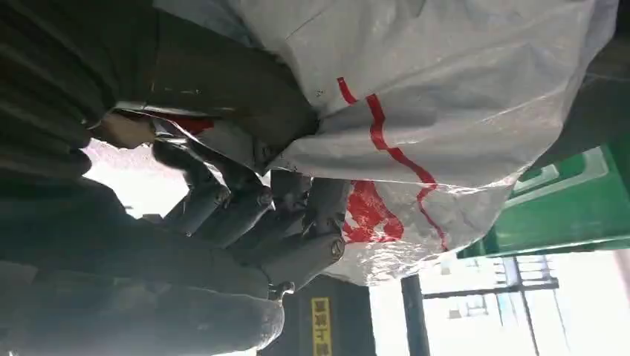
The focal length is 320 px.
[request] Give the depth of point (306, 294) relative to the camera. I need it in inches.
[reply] I'd say 16.0 in.
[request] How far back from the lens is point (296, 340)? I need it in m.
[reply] It's about 0.385 m away.
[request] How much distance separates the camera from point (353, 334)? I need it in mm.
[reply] 406 mm from the camera.
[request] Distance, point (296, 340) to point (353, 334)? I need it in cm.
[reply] Around 7.4 cm.
